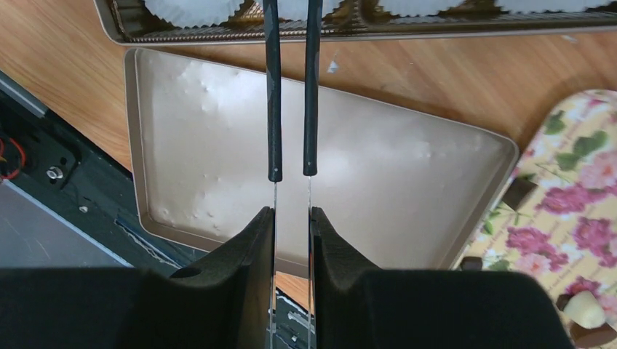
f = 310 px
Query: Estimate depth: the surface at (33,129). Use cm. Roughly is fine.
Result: 31 cm or so.
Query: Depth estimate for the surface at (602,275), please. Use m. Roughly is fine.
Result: Looks like 0.29 m.
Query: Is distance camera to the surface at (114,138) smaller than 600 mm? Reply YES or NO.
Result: YES.
